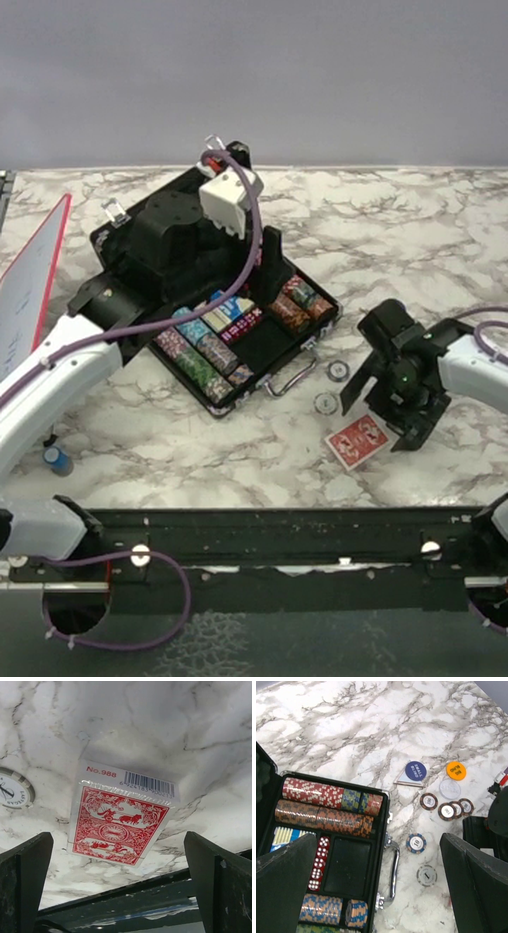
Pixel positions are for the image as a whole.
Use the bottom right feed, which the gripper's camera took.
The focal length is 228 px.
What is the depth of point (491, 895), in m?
0.079
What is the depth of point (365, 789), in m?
0.433
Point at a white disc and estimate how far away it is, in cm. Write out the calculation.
Position in the image: (450, 788)
Edges: (439, 784), (460, 794)
Size in the image = sqrt((460 - 439)^2 + (794 - 784)^2) = 23 px
Real size ≈ 5.1 cm
Distance = focal length * real size / size in the image = 228 * 5.1 / 23 = 50.6 cm
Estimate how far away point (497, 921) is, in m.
0.075
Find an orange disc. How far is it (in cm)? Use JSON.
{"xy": [455, 769], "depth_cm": 52.9}
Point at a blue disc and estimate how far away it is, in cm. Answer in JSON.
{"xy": [416, 771], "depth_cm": 49.8}
